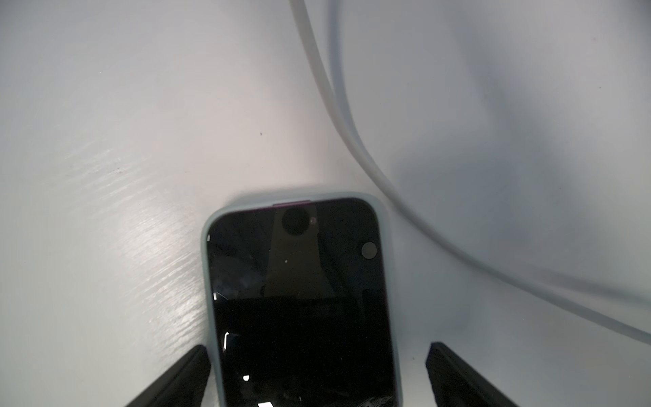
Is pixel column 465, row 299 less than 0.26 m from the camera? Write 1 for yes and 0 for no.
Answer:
1
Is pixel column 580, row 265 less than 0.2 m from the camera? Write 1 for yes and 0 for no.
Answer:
1
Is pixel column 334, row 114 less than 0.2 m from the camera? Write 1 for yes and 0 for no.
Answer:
1
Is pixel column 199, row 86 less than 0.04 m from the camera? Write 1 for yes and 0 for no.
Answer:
0
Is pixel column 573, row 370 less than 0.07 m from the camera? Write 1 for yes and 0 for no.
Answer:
0
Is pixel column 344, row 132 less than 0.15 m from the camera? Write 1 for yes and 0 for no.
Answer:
1
